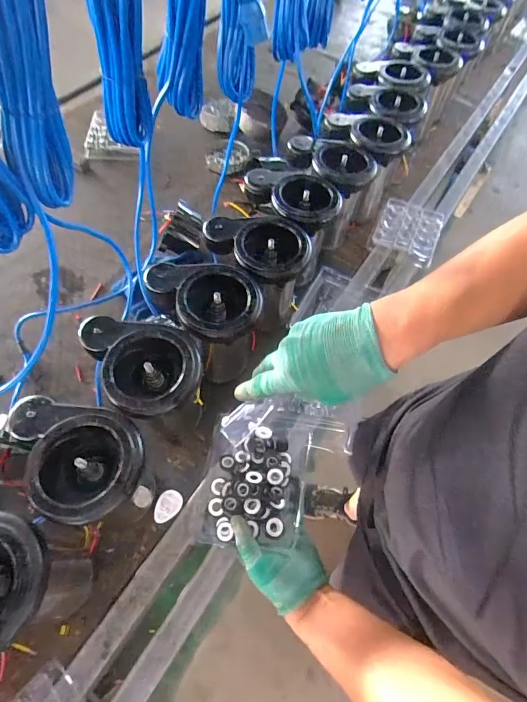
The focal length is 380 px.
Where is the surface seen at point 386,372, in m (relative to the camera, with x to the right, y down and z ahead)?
(0.106, 0.018, 0.325)

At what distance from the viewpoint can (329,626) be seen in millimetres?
417

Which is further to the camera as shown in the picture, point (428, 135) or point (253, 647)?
point (253, 647)

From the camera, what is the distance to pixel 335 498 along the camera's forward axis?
4.088 ft

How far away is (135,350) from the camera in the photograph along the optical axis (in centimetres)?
47.9

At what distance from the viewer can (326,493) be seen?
1255 millimetres

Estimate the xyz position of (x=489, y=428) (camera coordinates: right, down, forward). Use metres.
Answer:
(0.182, 0.063, 0.304)

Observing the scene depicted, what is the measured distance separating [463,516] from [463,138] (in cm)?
105.9

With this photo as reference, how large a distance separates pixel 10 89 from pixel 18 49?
34 millimetres

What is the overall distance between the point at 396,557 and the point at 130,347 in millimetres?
385

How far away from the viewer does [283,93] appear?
917 mm

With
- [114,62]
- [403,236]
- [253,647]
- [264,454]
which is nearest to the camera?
[114,62]

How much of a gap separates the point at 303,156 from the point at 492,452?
0.591m

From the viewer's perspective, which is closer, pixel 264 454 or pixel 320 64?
pixel 264 454

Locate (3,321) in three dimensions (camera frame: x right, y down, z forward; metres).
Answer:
(-0.477, -0.054, 0.693)

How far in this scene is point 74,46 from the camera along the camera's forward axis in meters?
0.971

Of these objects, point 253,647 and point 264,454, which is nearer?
point 264,454

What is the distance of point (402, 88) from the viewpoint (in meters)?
0.806

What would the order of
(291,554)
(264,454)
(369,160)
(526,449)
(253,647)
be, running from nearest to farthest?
1. (526,449)
2. (291,554)
3. (264,454)
4. (369,160)
5. (253,647)

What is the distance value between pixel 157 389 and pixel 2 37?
1.166ft

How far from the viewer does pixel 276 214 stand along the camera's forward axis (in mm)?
606

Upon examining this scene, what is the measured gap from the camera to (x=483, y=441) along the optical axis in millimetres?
307

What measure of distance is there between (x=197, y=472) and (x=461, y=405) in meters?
0.395
